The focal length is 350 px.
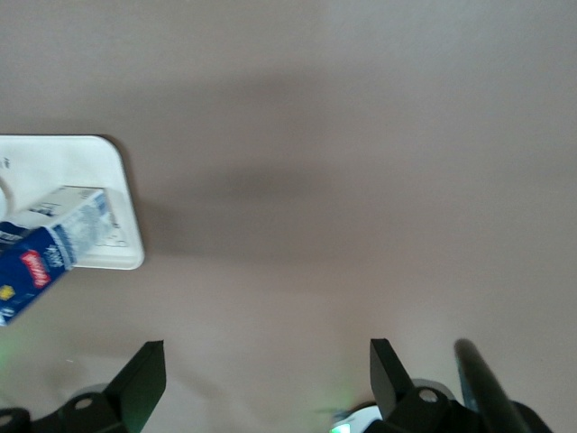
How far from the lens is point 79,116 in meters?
0.474

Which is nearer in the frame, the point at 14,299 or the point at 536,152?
the point at 14,299

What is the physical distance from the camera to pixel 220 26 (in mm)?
399

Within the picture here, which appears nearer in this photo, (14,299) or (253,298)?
(14,299)

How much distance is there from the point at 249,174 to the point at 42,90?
0.299 meters

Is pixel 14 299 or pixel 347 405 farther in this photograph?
pixel 347 405

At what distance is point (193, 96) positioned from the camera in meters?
0.440

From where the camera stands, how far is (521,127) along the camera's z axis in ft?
1.314

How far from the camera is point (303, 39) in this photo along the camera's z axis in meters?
0.392

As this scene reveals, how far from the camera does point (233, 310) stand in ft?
1.949

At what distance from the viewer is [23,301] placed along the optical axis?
39.1cm

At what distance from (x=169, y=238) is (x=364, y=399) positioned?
0.462 meters

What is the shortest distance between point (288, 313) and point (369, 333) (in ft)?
0.451

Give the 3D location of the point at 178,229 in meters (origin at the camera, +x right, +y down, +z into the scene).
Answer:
(-0.173, 0.018, 0.535)

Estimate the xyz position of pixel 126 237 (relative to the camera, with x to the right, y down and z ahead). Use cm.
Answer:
(-25.9, 3.1, 54.9)

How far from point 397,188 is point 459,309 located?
226mm

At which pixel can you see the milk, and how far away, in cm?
(40, 253), 40.6 cm

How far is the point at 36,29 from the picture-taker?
430 millimetres
